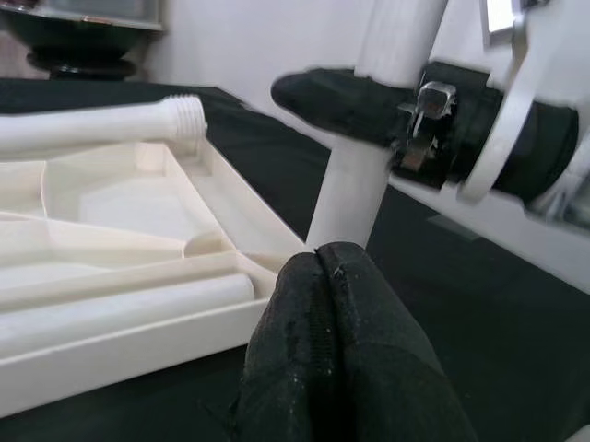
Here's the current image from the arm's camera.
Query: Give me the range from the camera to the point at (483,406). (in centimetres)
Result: Around 23.6 centimetres
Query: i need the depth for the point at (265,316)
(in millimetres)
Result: Around 74 millimetres
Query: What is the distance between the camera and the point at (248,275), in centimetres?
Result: Around 24.8 centimetres
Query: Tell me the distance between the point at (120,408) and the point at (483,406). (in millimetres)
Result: Around 210 millimetres
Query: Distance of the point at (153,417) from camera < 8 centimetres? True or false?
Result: False
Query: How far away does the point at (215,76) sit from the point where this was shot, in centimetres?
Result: Around 87.0 centimetres
